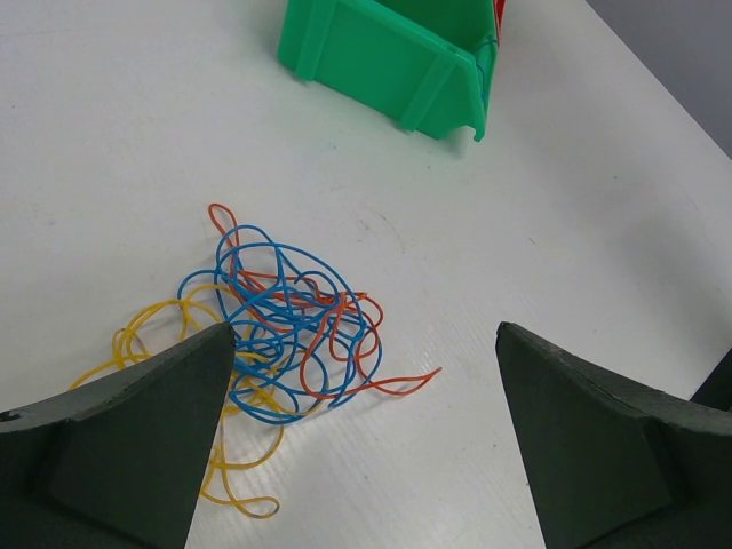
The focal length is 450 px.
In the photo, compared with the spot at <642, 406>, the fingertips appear higher.
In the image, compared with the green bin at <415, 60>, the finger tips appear lower.
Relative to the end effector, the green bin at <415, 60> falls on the right.
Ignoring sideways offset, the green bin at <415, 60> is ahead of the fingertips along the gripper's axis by 24 centimeters.
